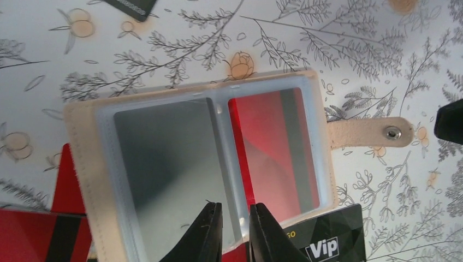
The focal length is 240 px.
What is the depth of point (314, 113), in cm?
16.6
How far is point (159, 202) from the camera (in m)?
0.124
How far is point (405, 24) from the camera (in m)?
0.209
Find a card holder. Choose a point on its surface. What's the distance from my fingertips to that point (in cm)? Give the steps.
Where the fingertips would meet: at (237, 215), depth ≈ 9.5 cm
Card holder: at (225, 143), depth ≈ 14.0 cm
Forward = object depth - fingertip depth = 14.0 - 9.5 = 4.5 cm
Right of the fingertips ≈ -0.6 cm
Down from the fingertips ≈ -2.7 cm
Distance = √(forward² + right² + down²) = √(4.5² + (-0.6)² + (-2.7)²) = 5.3 cm
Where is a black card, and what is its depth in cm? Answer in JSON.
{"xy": [327, 237], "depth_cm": 17.9}
